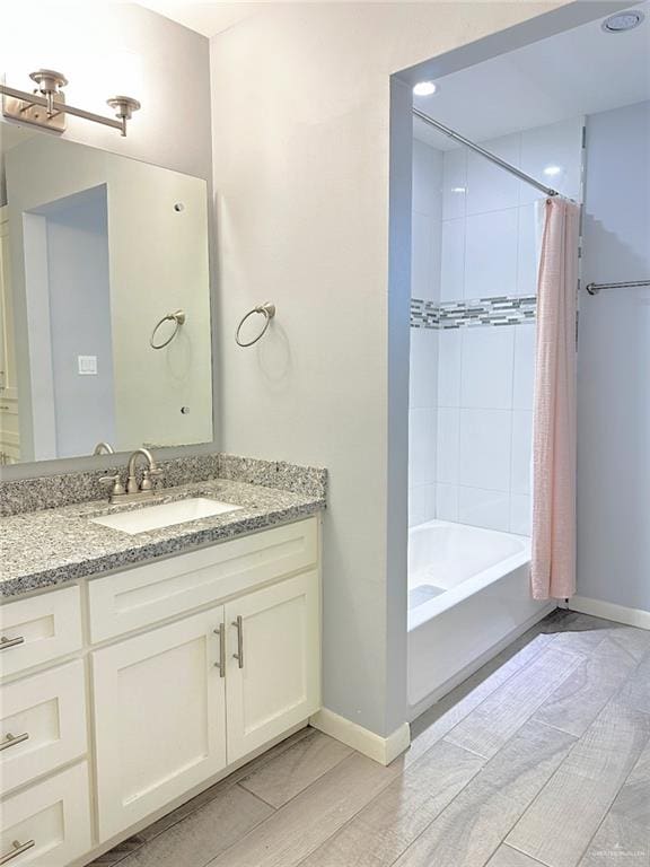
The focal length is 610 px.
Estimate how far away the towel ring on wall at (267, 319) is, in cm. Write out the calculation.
Edges: (271, 303), (238, 346)
Actual size ≈ 19.5 cm
Size in pixels = √((271 − 238)² + (346 − 303)²) = 54 px
Distance from the camera = focal length × actual size / size in pixels = 610 × 19.5 / 54 = 220.3 cm
